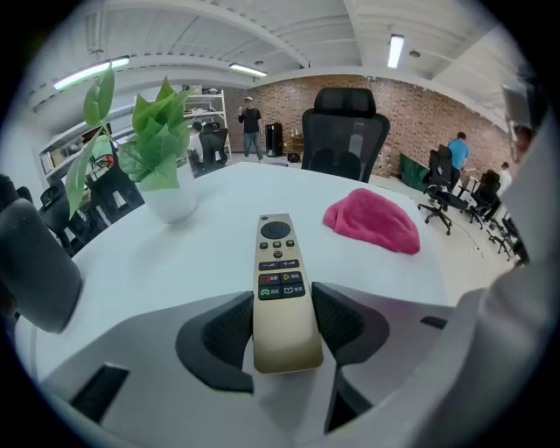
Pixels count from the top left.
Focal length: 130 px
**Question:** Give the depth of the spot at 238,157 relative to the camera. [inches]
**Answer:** 156.3in

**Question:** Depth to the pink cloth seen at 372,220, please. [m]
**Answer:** 0.153m

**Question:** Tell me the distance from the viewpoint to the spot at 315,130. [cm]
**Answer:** 71.9cm

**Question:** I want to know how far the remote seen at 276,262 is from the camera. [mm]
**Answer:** 109mm

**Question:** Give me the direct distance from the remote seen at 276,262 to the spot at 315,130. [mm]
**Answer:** 883mm

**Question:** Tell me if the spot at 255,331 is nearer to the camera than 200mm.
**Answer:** Yes

